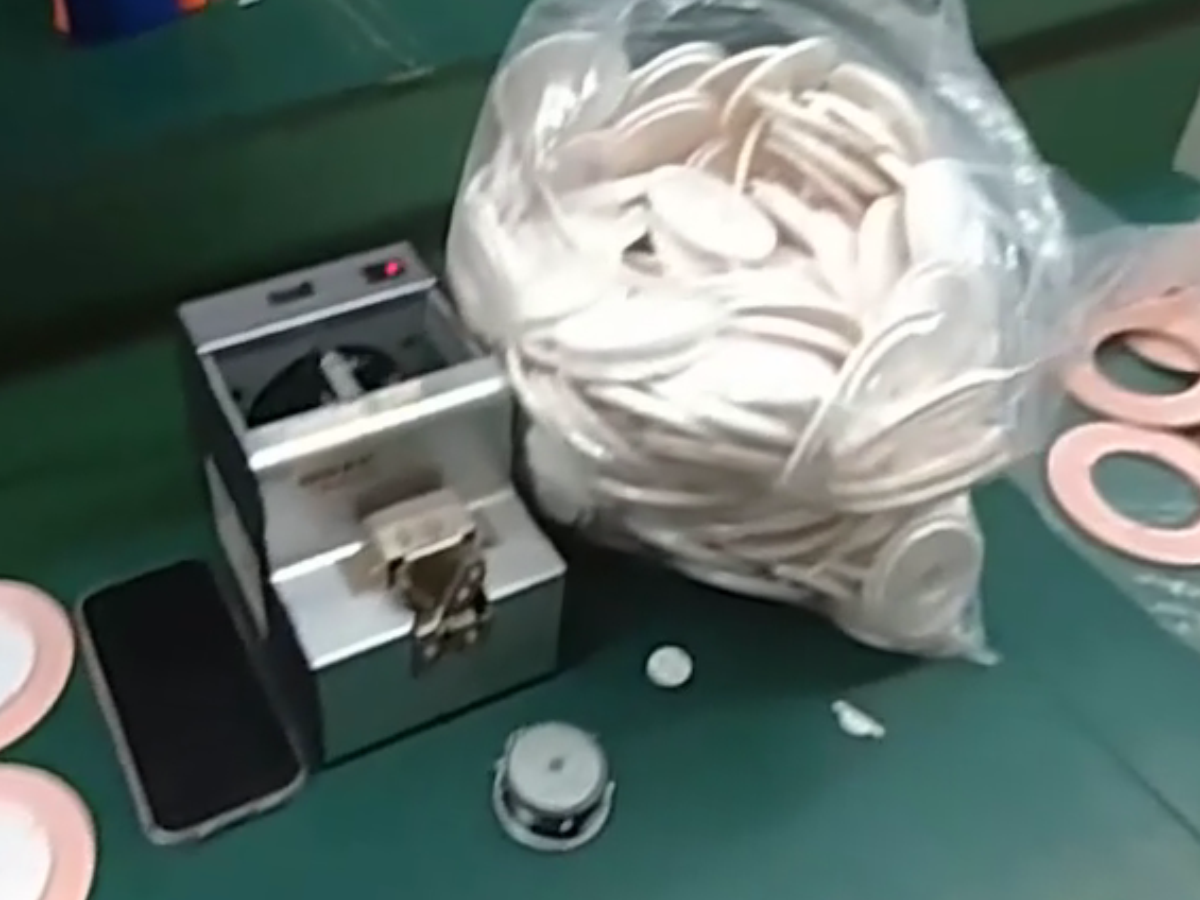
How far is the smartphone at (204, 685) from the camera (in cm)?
60.0
